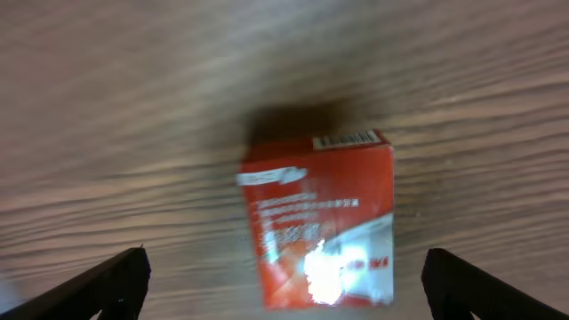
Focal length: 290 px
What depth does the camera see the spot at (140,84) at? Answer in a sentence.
It's roughly 0.147 m from the lens.
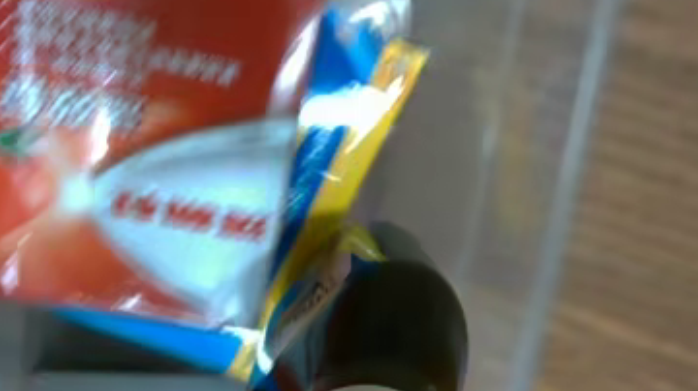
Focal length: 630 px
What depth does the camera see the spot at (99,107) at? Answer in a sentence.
It's roughly 0.161 m from the lens.
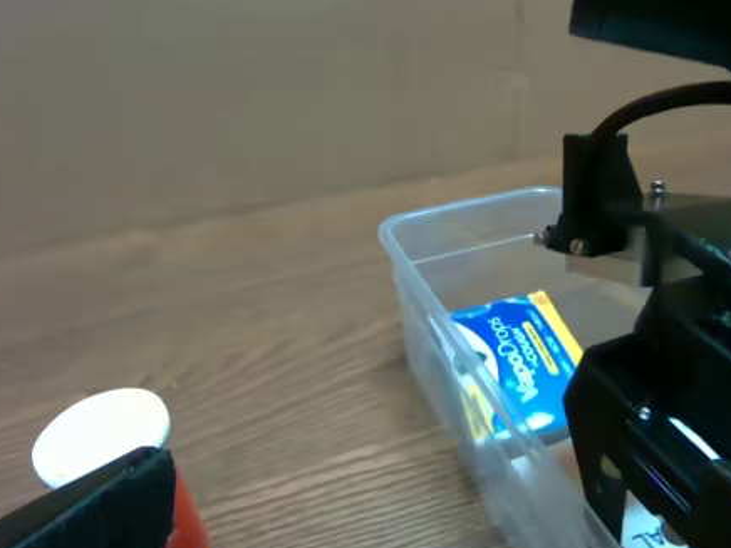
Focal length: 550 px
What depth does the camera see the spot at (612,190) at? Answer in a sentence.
It's roughly 0.170 m from the lens.
